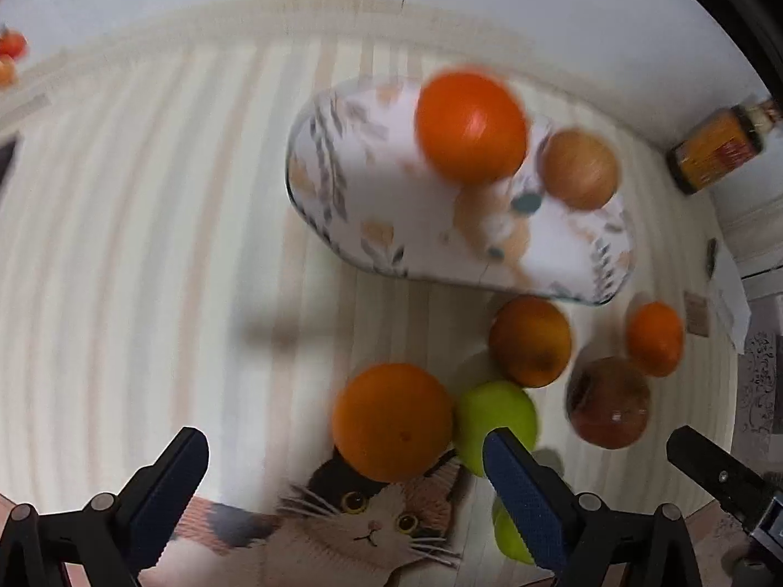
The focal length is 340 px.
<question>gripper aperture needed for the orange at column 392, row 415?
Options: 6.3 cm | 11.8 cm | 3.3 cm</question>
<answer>6.3 cm</answer>
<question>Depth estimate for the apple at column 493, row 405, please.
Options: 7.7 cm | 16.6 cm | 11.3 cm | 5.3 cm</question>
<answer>16.6 cm</answer>
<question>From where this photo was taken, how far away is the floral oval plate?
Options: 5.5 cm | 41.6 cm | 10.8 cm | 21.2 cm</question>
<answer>21.2 cm</answer>
